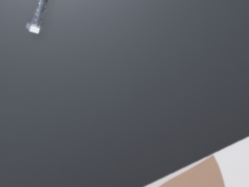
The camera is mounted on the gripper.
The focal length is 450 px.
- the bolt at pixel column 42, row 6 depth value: 10.7 in
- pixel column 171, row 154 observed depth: 13.6 in
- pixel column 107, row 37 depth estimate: 11.7 in
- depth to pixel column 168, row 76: 12.4 in
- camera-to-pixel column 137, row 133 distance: 13.1 in
